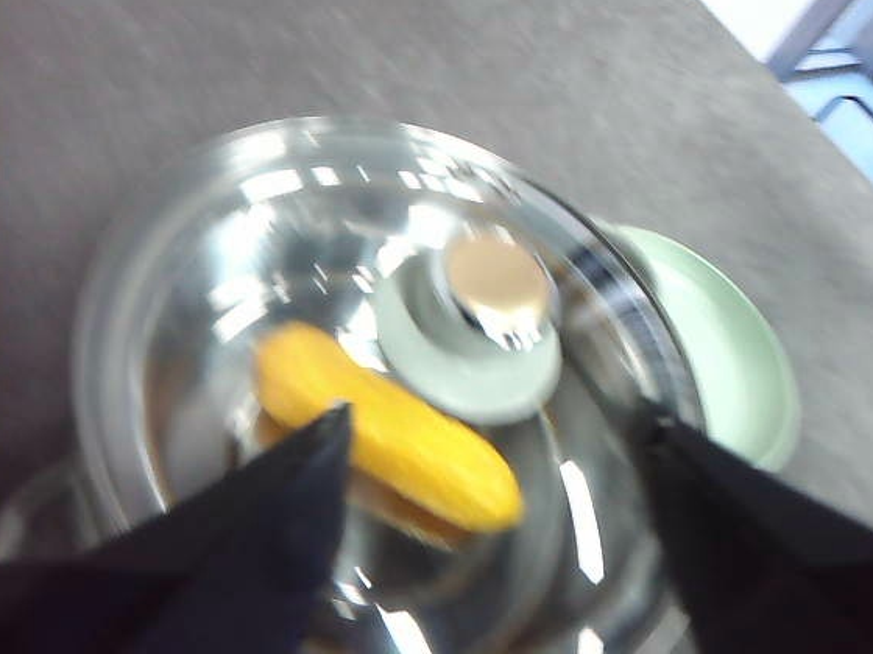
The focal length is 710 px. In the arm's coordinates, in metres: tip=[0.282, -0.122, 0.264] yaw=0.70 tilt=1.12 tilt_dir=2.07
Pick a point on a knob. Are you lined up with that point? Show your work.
Knob: at (491, 288)
Where the gripper would land, going straight down: below the picture
Error right in the picture ~ 0.022 m
Error up in the picture ~ 0.091 m
Picture right, in the arm's axes = (cos(yaw), sin(yaw)) = (cos(0.70), sin(0.70)) = (0.765, 0.644)
Picture up, in the arm's axes = (-sin(yaw), cos(yaw)) = (-0.644, 0.765)
Move = error right * picture right + error up * picture up = 0.022 * (0.765, 0.644) + 0.091 * (-0.644, 0.765) = (-0.042, 0.084) m
Target = tip + move = (0.282, -0.122) + (-0.042, 0.084) = (0.240, -0.038) m
Distance to move = sqrt((-0.042)**2 + 0.084**2) = 0.094 m
Lined up (within 0.02 m)? 0.094 >= 0.02, so no
